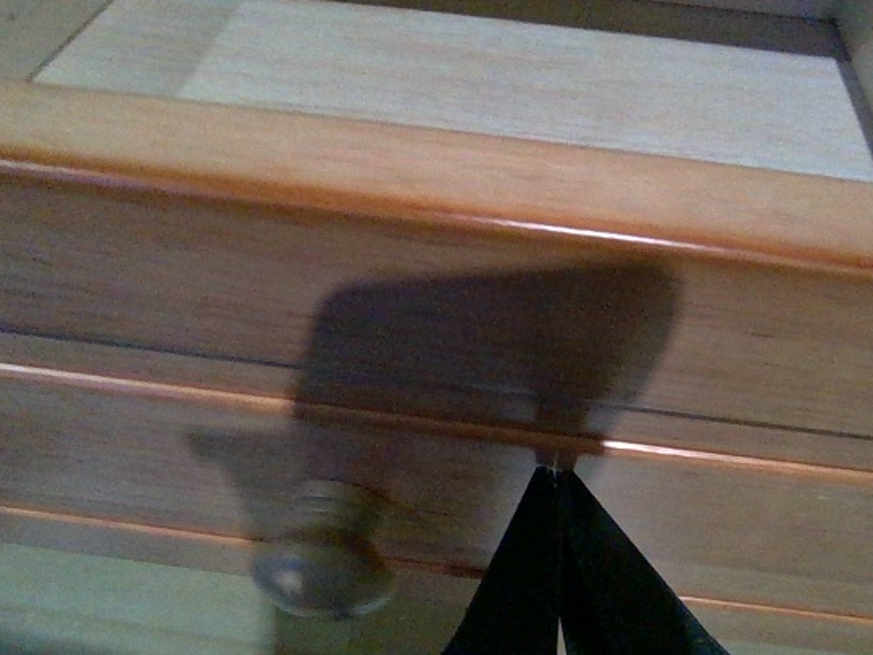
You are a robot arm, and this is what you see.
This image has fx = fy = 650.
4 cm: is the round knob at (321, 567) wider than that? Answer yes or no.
no
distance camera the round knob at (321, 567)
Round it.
10 cm
